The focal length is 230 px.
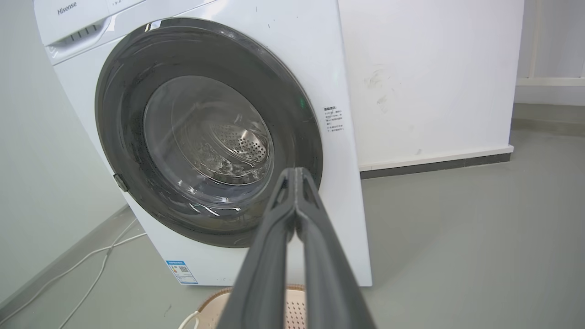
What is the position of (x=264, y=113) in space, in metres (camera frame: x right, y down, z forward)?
(-0.046, -0.089, 0.402)

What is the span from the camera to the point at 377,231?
0.80 m

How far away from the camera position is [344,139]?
42.1cm

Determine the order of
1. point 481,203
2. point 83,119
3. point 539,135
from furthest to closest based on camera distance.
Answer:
1. point 539,135
2. point 481,203
3. point 83,119

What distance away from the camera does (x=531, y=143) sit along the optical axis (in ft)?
3.33

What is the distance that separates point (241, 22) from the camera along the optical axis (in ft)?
1.20

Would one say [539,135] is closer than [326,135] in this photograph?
No

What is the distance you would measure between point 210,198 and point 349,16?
0.79m

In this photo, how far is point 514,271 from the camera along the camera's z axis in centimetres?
55.4

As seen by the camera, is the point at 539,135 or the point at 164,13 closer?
the point at 164,13

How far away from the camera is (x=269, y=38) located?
367 millimetres

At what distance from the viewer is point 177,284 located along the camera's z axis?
784 mm

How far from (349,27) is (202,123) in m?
0.67

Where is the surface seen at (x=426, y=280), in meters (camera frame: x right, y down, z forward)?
(0.368, 0.320, 0.599)

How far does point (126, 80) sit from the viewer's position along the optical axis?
415mm

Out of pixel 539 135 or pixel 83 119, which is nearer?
pixel 83 119

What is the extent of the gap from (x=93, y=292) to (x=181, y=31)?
1.06 metres

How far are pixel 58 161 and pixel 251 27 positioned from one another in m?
1.23

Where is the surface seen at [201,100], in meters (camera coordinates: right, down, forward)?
(-0.187, -0.131, 0.474)

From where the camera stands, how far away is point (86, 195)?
1121mm

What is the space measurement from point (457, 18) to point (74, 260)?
1.92 metres

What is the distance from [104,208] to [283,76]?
1.37 m

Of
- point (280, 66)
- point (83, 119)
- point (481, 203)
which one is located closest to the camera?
point (280, 66)
